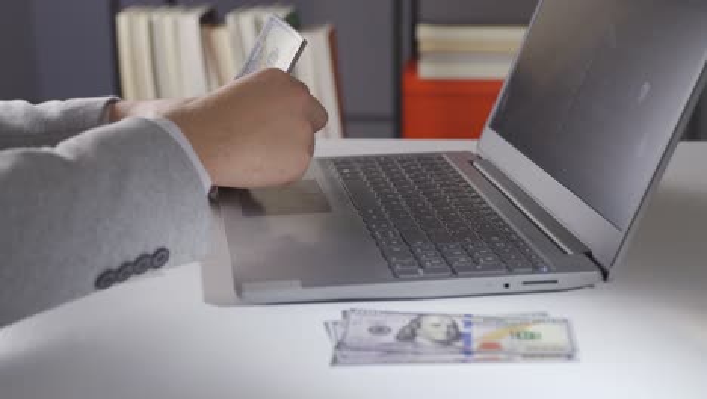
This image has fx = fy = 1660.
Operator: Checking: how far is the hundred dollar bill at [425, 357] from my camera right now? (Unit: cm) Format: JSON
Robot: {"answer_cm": 105.8}
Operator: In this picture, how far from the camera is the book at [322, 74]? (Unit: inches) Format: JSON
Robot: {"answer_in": 98.4}
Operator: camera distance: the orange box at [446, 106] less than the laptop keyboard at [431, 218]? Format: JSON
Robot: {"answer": false}
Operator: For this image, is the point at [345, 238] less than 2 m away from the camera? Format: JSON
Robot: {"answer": true}
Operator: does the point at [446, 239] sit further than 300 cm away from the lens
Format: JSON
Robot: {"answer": false}
